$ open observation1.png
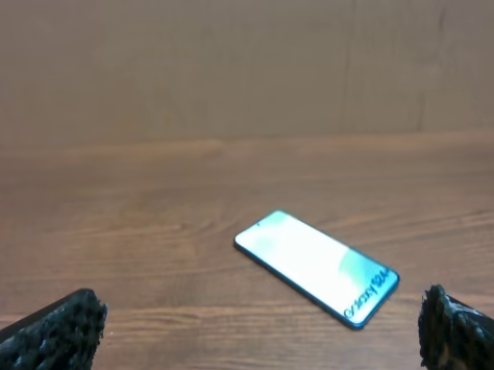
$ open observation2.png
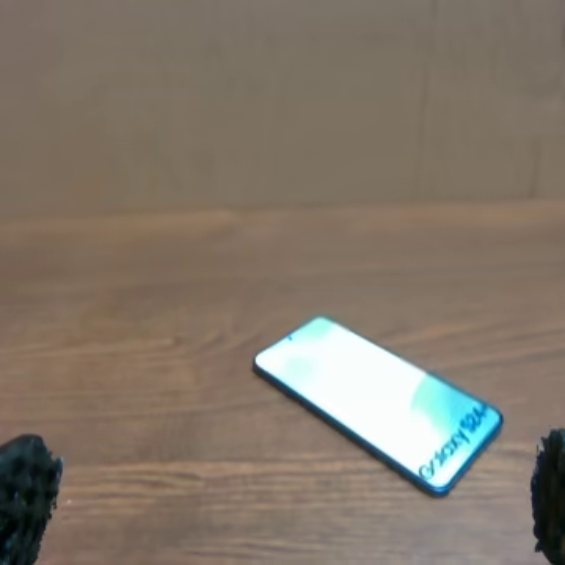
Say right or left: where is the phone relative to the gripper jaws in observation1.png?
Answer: right
